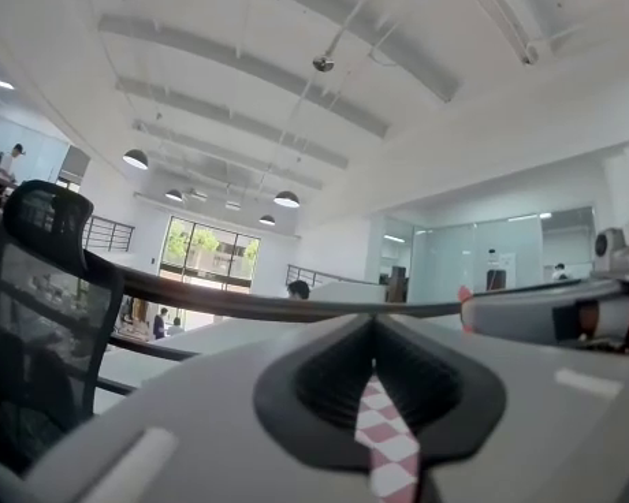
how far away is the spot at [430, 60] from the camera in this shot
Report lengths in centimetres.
Depth: 151.2 cm.
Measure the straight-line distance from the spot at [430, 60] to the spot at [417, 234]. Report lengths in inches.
Around 138.8 in.
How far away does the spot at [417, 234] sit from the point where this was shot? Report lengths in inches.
It's roughly 168.5 in from the lens.
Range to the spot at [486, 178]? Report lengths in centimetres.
Close to 160.6 cm.
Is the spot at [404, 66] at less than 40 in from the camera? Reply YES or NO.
NO
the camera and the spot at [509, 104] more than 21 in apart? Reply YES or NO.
YES
